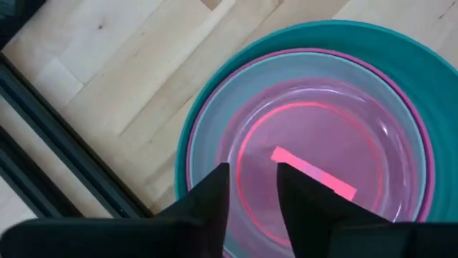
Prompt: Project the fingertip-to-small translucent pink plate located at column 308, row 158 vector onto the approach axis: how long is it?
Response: Approx. 8.8 centimetres

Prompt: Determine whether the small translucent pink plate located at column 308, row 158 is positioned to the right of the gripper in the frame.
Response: Yep

